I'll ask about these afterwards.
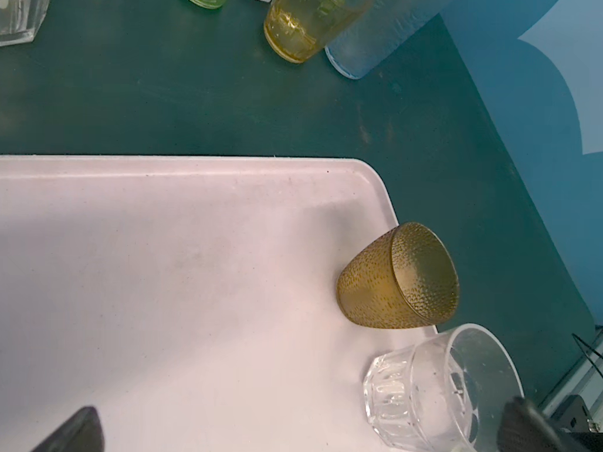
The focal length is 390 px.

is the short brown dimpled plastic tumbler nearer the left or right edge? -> Right
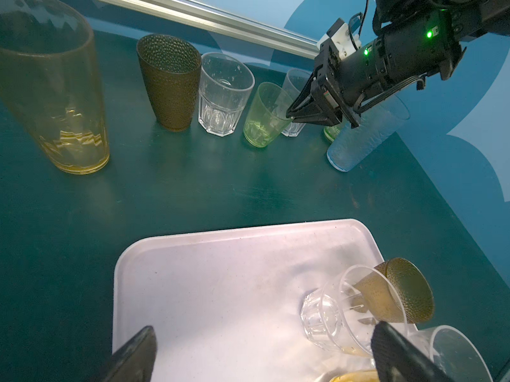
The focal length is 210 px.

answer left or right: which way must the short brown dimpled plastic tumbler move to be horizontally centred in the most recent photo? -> Right
